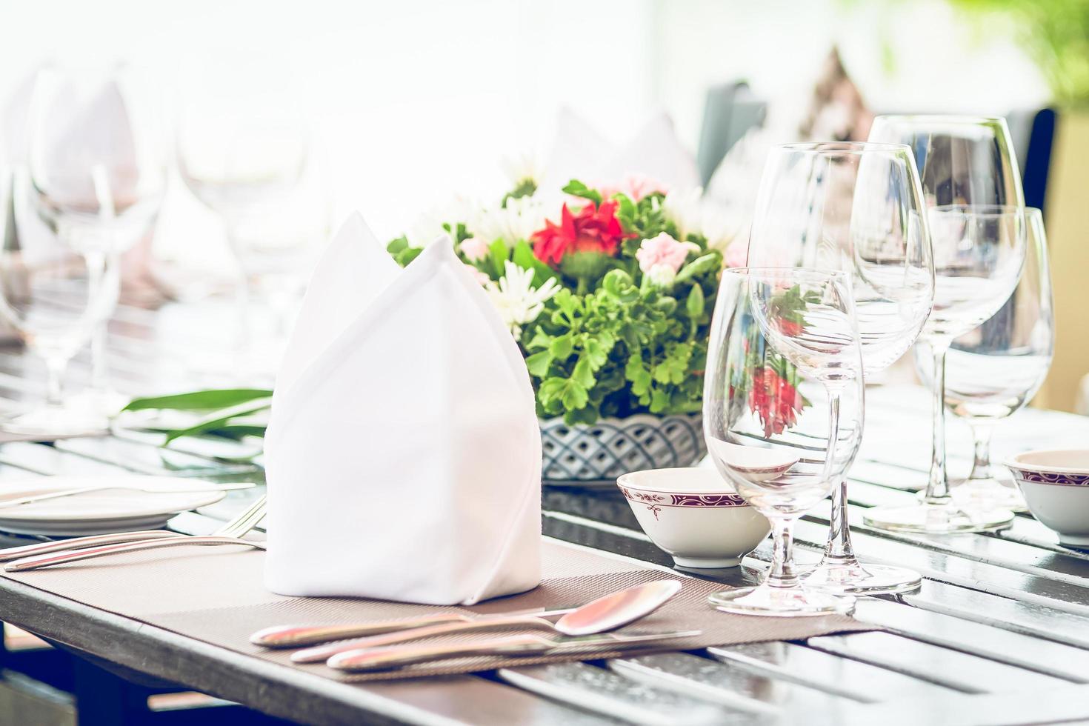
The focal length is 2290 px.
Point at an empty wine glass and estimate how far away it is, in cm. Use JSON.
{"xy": [876, 267], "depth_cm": 110.2}
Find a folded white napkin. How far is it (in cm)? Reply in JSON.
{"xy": [402, 436], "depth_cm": 106.2}
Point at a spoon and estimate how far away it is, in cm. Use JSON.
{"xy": [565, 626], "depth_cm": 98.9}
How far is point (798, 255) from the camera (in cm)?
109.1
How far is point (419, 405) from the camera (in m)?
1.064
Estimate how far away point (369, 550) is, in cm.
105.4
